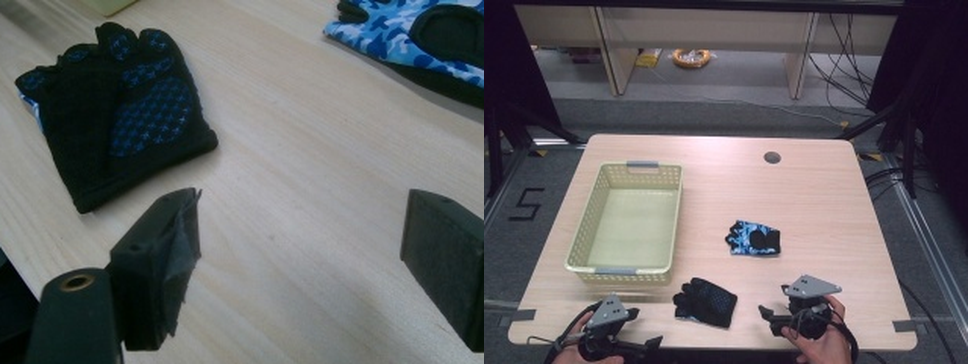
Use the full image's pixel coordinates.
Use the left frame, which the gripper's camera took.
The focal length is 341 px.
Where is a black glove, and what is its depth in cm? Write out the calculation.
Location: (117, 110)
Endpoints: (47, 143), (189, 71)
Apparent size = √((189 − 47)² + (143 − 71)²) = 159 px
True size ≈ 8.1 cm
Depth = focal length × true size / apparent size = 341 × 8.1 / 159 = 17.4 cm
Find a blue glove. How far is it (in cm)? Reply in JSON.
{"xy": [454, 40], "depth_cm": 18.5}
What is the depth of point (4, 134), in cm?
18.7
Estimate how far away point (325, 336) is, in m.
0.124
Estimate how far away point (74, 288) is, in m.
0.060
